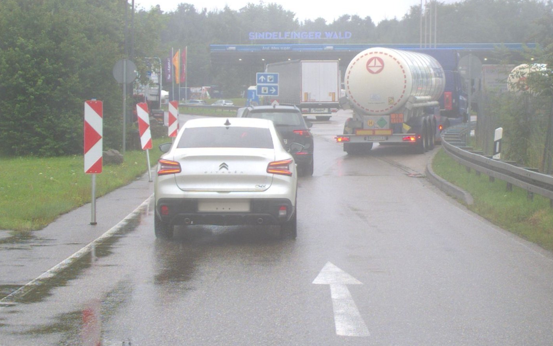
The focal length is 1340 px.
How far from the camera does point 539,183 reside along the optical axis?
75.6 feet

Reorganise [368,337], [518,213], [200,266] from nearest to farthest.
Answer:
[368,337]
[200,266]
[518,213]

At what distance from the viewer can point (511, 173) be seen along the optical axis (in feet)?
76.5

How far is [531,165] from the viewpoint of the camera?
23936 millimetres

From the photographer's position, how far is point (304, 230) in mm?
15646

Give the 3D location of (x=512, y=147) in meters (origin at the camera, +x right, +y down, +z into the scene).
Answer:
(4.08, -0.43, 23.10)

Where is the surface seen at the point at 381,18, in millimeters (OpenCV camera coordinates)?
(3182, -4642, 40473)

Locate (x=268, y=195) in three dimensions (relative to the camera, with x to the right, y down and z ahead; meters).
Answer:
(-0.09, 0.26, 15.61)

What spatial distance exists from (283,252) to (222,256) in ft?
2.32

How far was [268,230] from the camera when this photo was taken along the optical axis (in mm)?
15645

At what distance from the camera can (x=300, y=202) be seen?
15815mm

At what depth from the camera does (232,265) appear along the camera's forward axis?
15.5 meters

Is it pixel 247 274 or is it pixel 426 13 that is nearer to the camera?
pixel 247 274

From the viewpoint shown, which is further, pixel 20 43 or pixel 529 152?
pixel 20 43

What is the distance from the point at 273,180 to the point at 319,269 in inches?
47.3

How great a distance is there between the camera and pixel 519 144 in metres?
24.7

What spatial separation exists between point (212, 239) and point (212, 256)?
0.23 metres

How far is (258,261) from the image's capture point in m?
15.6

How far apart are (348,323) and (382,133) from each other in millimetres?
30333

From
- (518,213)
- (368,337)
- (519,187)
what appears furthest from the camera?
(519,187)

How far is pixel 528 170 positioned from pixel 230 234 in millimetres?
9114

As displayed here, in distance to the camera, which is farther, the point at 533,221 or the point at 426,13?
the point at 426,13

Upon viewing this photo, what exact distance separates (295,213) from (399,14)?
1003 inches
